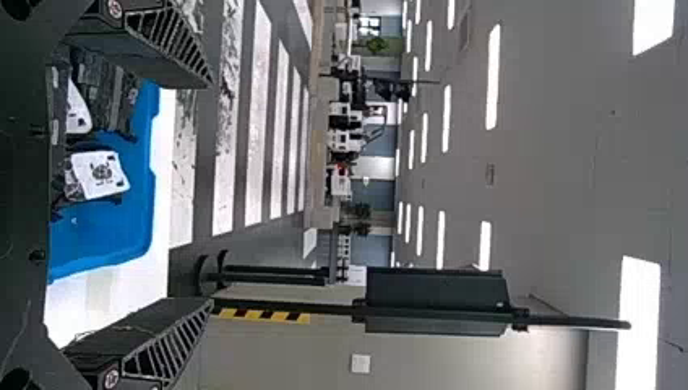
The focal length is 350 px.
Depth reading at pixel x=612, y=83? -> 223 cm
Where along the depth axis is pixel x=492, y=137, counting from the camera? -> 440 cm
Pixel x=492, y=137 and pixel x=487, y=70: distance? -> 96 cm
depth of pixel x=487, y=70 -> 465 cm
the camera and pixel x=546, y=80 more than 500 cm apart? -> No
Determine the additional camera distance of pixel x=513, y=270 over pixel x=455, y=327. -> 180 cm
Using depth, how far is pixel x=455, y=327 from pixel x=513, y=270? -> 215 cm
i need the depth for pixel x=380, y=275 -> 179 cm
